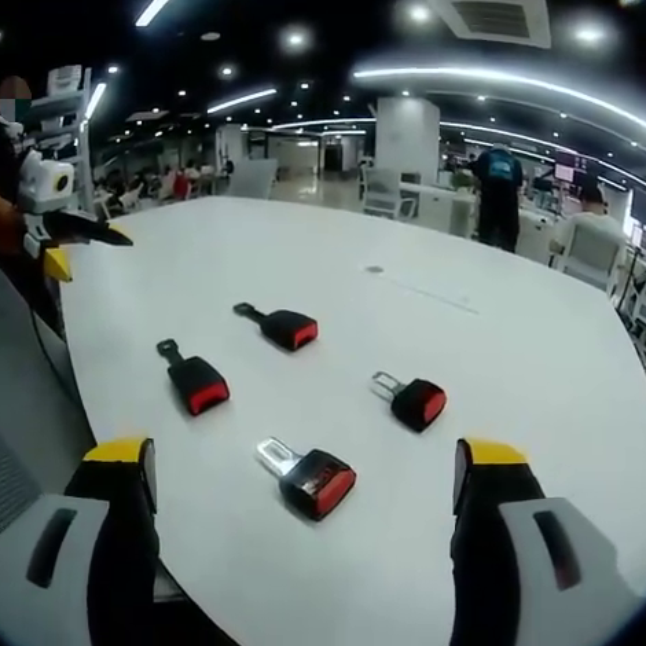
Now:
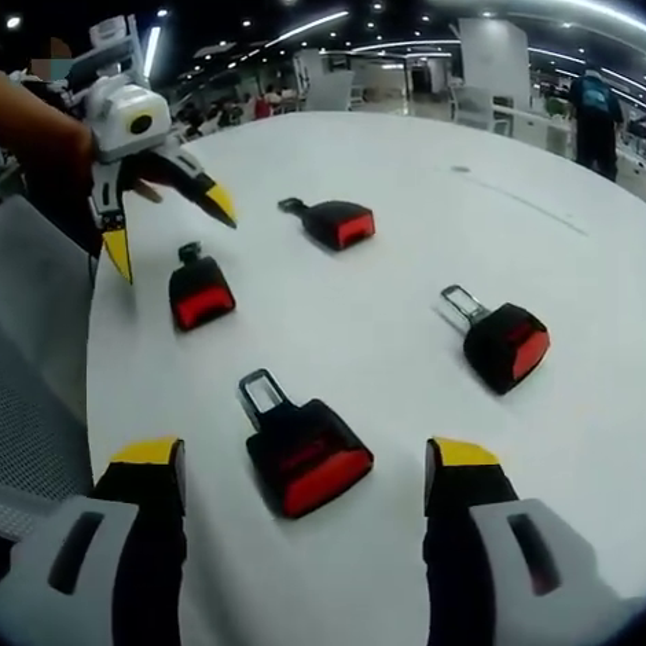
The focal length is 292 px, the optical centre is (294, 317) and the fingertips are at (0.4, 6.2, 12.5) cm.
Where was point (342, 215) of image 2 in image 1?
[294, 324]
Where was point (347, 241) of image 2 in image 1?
[299, 344]
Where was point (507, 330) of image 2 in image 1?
[418, 394]
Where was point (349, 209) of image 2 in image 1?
[298, 319]
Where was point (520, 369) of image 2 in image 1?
[429, 416]
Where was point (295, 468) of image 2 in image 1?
[315, 487]
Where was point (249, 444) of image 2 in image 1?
[280, 485]
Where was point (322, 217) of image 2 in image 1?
[278, 325]
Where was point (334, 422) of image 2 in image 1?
[330, 459]
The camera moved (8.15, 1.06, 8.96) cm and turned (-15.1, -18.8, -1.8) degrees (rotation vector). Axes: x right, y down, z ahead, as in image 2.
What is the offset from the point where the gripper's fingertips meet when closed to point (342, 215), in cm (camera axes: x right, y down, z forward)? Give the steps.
Same point in image 1: (294, 324)
Lens distortion: small
Corrected for the turn = (294, 324) rotated by (15.1, 18.8, 1.8) degrees = (397, 245)
Disparity in x = 397 - 342 = 55 px
Pixels from centre = 397 - 294 = 103 px
Depth = (focal length * move right - pixels from centre * move ahead) / disparity = (292 * 8.15 - 103 * 8.96) / 55 = (2379.8 - 922.88) / 55 = 1456.92 / 55 = 26.5 cm
Right of the camera ≈ 4.7 cm
Down from the camera ≈ -9.8 cm
From the fingertips = (right, down, depth) - fingertips = (4.7, -9.8, 26.5) - (0.4, 6.2, 12.5) = (4.3, -16.0, 14.0) cm
Between the fingers? no
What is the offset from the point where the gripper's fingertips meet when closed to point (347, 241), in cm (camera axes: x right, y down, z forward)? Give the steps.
Same point in image 1: (299, 344)
Lens distortion: small
Corrected for the turn = (299, 344) rotated by (15.1, 18.8, 1.8) degrees = (401, 267)
Disparity in x = 401 - 347 = 54 px
Pixels from centre = 401 - 294 = 107 px
Depth = (focal length * move right - pixels from centre * move ahead) / disparity = (292 * 8.15 - 107 * 8.96) / 54 = (2379.8 - 958.72) / 54 = 1421.08 / 54 = 26.3 cm
Right of the camera ≈ 4.9 cm
Down from the camera ≈ -7.1 cm
From the fingertips = (right, down, depth) - fingertips = (4.9, -7.1, 26.3) - (0.4, 6.2, 12.5) = (4.5, -13.3, 13.8) cm
Between the fingers? no
